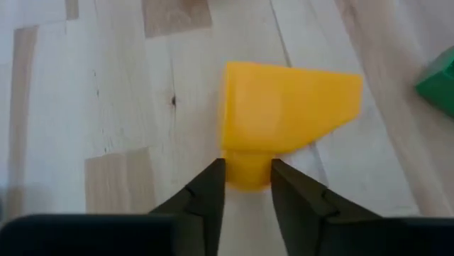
<question>In the camera image, with column numbers increasing leftward, does the green block at x=435, y=84 have a larger or smaller column number than the gripper?
A. smaller
B. larger</question>
<answer>A.</answer>
<question>If the arm must stay on the far side of the green block at x=435, y=84 from the yellow wedge-shaped block at x=287, y=104, which side of the green block at x=435, y=84 should it be on, left or right?
A. left
B. right</question>
<answer>B.</answer>
